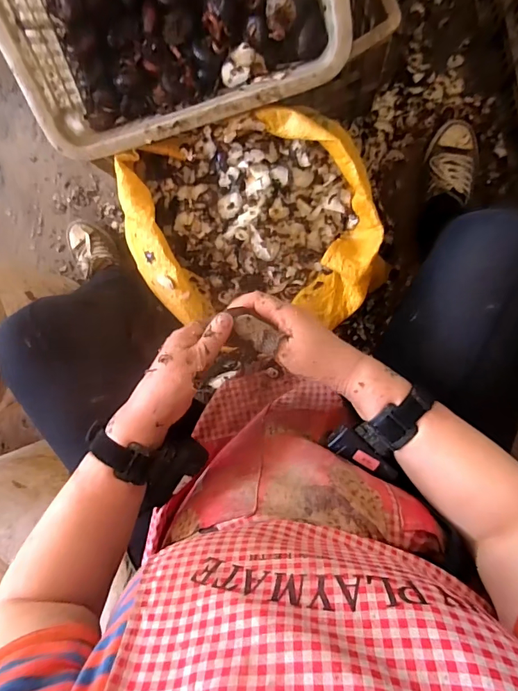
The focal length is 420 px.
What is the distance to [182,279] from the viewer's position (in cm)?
51.5

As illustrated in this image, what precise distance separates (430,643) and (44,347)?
1.426 ft

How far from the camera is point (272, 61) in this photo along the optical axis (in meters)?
0.504

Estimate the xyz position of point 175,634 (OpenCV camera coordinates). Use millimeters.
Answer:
(-48, 164, 240)

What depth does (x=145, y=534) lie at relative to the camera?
47.7 centimetres

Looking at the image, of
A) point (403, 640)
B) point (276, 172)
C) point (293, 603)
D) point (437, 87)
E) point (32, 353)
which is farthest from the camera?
point (437, 87)

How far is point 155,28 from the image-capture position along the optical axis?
50.7cm

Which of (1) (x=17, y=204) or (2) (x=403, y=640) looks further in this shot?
(1) (x=17, y=204)

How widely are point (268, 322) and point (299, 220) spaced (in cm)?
18.1

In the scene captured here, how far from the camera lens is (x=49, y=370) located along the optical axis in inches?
18.33

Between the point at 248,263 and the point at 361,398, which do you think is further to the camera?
the point at 248,263

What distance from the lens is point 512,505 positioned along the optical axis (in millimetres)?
334

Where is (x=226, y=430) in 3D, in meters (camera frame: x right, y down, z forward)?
(-0.041, 0.107, 0.529)

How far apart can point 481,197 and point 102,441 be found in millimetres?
799

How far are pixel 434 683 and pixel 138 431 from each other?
27.6cm

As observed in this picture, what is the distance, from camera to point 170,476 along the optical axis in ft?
1.351

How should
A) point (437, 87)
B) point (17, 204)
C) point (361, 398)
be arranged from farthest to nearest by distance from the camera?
1. point (17, 204)
2. point (437, 87)
3. point (361, 398)

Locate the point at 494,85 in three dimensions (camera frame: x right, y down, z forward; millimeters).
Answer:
(432, -475, 770)

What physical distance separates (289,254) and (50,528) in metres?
0.389

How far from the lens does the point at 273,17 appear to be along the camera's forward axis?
0.461m

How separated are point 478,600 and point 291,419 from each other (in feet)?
0.732

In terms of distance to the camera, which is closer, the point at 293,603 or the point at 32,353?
the point at 293,603

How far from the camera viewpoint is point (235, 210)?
0.526m
